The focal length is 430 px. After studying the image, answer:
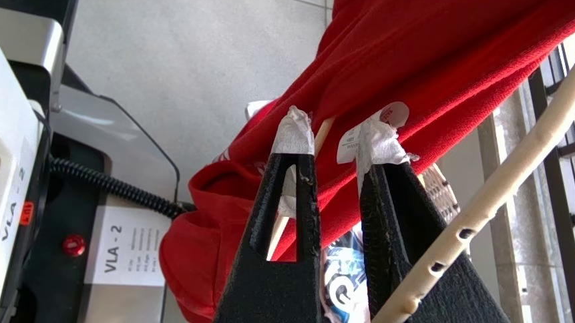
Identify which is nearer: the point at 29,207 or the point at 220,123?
the point at 29,207

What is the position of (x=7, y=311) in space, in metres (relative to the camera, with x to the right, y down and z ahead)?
(-0.243, 0.130, 0.386)

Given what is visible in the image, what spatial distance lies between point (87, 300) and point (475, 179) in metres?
0.736

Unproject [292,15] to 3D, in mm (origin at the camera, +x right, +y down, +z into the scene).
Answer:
(13, -383, 1127)

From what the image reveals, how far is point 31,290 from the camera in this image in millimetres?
555

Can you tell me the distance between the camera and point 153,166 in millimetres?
640

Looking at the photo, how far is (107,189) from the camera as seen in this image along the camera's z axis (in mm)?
598

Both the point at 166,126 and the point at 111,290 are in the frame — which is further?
the point at 166,126

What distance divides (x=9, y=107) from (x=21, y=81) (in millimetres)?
104

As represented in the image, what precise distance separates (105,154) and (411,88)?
58.1 cm

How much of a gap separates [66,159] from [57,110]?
18.8cm

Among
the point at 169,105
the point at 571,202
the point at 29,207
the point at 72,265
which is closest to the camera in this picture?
the point at 29,207

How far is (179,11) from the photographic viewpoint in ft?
3.386

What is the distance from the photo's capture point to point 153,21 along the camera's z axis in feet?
3.288

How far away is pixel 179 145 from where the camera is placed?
92.7cm

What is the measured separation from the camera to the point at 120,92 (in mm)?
926

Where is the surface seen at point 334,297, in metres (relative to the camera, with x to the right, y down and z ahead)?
(0.061, 0.177, 0.571)

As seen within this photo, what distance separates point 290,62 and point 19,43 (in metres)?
0.734

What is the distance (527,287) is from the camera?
29.82 inches

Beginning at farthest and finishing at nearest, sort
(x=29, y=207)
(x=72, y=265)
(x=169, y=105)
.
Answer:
(x=169, y=105)
(x=72, y=265)
(x=29, y=207)

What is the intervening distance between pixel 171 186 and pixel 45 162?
22.6 cm

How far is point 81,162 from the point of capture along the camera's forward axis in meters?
0.615
